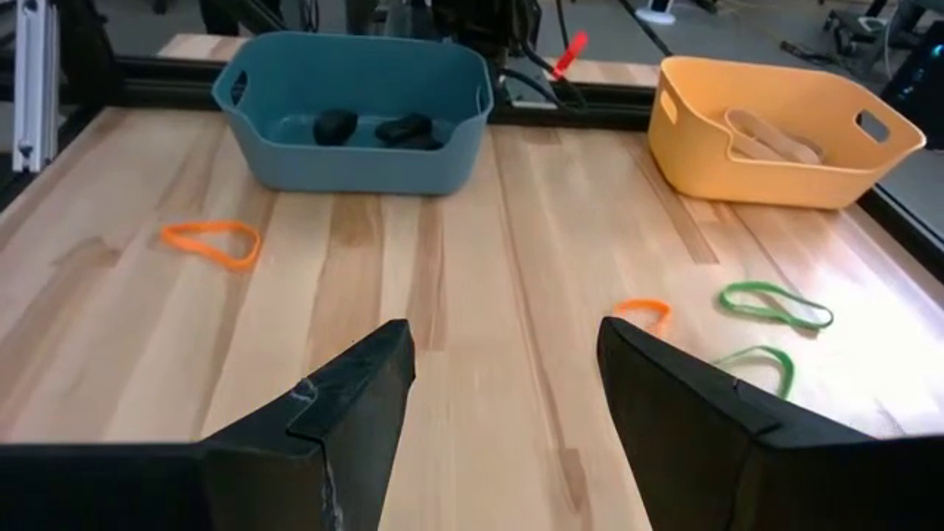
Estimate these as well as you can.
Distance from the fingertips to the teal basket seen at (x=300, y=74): forty-one centimetres.
